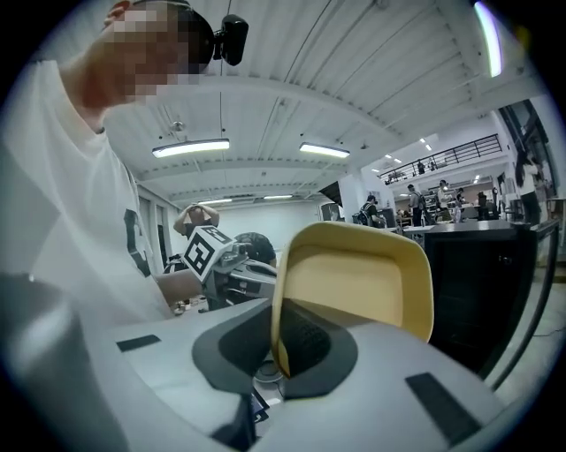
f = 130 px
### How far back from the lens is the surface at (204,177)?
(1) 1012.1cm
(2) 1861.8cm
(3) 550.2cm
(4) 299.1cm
(4) 299.1cm

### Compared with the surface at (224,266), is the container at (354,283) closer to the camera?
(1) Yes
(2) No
(1) Yes

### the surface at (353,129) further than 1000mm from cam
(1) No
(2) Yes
(2) Yes

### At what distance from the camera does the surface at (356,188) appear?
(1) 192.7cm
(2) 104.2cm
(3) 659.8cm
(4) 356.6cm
(4) 356.6cm

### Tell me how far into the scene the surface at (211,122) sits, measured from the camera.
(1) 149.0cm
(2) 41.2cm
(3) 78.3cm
(1) 149.0cm

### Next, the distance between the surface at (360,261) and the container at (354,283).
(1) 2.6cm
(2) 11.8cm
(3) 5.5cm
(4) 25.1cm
(1) 2.6cm

